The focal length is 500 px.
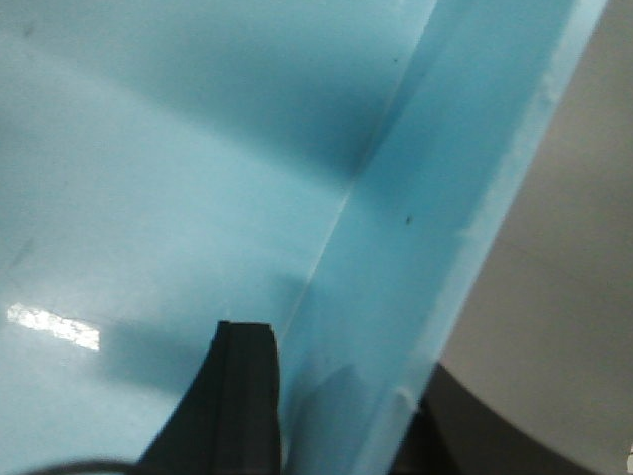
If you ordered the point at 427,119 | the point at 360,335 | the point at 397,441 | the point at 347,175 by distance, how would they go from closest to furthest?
1. the point at 397,441
2. the point at 360,335
3. the point at 427,119
4. the point at 347,175

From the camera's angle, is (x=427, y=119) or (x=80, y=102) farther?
(x=80, y=102)

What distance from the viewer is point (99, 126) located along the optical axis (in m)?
0.146

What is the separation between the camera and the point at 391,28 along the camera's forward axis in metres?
0.158

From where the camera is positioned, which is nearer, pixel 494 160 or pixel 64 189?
pixel 494 160

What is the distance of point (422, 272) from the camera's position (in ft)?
0.277

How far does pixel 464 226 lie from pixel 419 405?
0.096 feet

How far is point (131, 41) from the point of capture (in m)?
0.143

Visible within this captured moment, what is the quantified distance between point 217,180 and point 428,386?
0.096 meters

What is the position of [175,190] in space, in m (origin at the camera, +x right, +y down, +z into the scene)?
(-0.043, -0.015, 0.152)

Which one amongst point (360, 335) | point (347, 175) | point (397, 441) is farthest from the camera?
point (347, 175)

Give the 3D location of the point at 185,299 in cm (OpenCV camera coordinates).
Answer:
(-4.1, 1.9, 15.5)

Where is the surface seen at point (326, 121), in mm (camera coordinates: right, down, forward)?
(3, -38, 159)

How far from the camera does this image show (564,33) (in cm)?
7.3

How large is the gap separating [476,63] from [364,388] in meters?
0.068

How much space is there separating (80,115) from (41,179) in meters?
0.022

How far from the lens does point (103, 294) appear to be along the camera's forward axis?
0.494 ft

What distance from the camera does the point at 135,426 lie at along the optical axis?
0.158 meters

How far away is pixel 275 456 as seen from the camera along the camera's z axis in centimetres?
7.3

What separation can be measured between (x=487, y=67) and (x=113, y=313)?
0.123 metres

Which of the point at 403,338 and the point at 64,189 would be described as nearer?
the point at 403,338

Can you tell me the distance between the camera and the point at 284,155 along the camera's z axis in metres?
0.157
